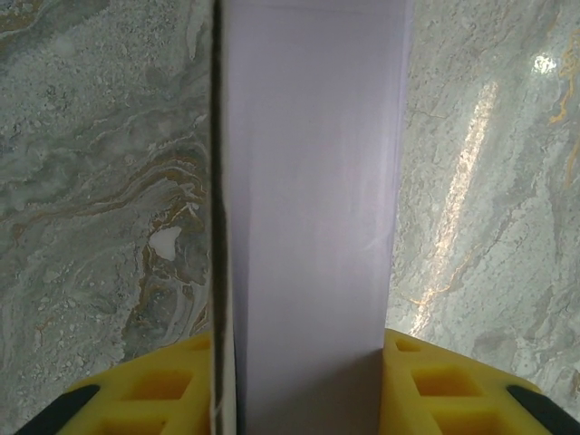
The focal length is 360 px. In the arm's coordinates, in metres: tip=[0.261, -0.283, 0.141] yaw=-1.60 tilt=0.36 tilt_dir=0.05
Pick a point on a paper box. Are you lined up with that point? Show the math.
Paper box: at (308, 163)
Going straight down, the gripper lands at: (299, 351)
Error right in the picture ≈ 0.003 m
Error up in the picture ≈ 0.047 m
Picture right, in the arm's axes = (cos(yaw), sin(yaw)) = (cos(-1.60), sin(-1.60)) = (-0.029, -1.000)
Picture up, in the arm's axes = (-sin(yaw), cos(yaw)) = (1.000, -0.029)
Move = error right * picture right + error up * picture up = 0.003 * (-0.029, -1.000) + 0.047 * (1.000, -0.029) = (0.047, -0.004) m
New position = tip + move = (0.261, -0.283) + (0.047, -0.004) = (0.308, -0.287) m
Distance to move = sqrt(0.047^2 + (-0.004)^2) = 0.047 m
Lined up (within 0.02 m)? 0.047 >= 0.02, so no
